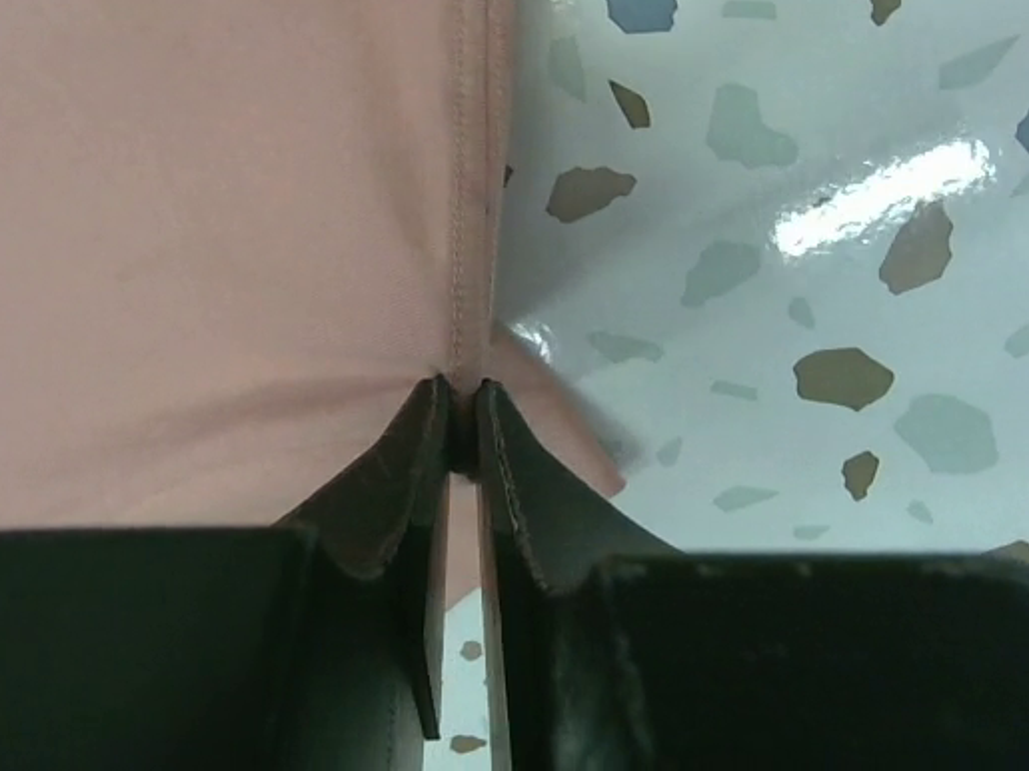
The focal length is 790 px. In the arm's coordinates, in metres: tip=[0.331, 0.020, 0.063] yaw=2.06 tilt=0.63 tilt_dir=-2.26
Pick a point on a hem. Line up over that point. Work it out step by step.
Hem: pixel (474, 172)
Where the gripper would land: (520, 315)
Gap right in the picture ≈ -0.005 m
Gap up in the picture ≈ 0.039 m
Picture right, in the arm's axes = (cos(yaw), sin(yaw)) = (cos(2.06), sin(2.06)) = (-0.470, 0.883)
Picture up, in the arm's axes = (-sin(yaw), cos(yaw)) = (-0.883, -0.470)
Move = gap right * picture right + gap up * picture up = -0.005 * (-0.470, 0.883) + 0.039 * (-0.883, -0.470) = (-0.032, -0.023) m
Goal = tip + move = (0.331, 0.020) + (-0.032, -0.023) = (0.299, -0.003) m
Distance to move = sqrt((-0.032)^2 + (-0.023)^2) = 0.039 m
Already lined up (within 0.02 m)? 0.039 >= 0.02, so no
